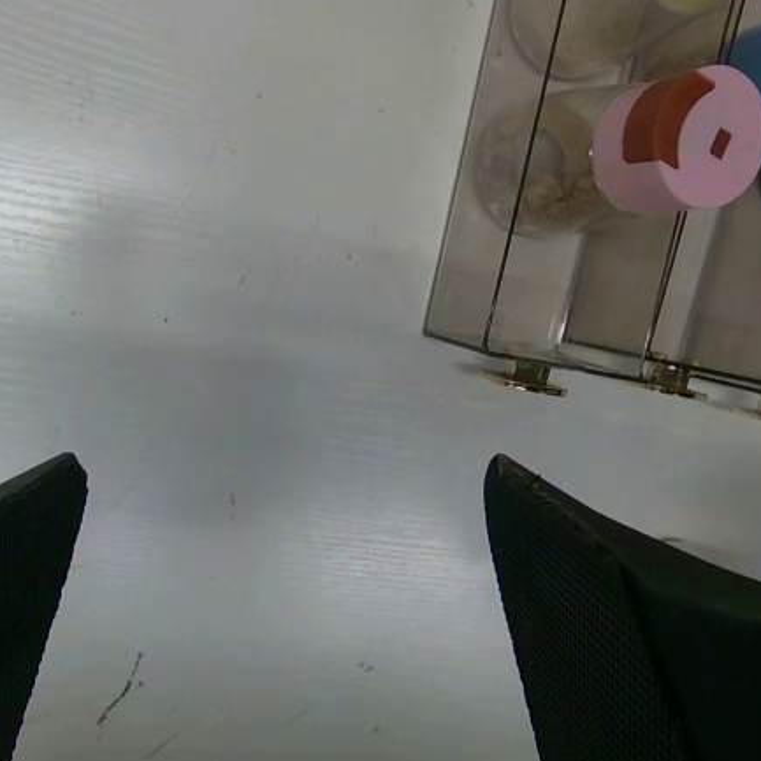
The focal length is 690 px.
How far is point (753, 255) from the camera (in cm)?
38.4
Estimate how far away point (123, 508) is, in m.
0.311
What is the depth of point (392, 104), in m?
0.310
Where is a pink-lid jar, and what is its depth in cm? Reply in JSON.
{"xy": [672, 143], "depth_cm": 22.8}
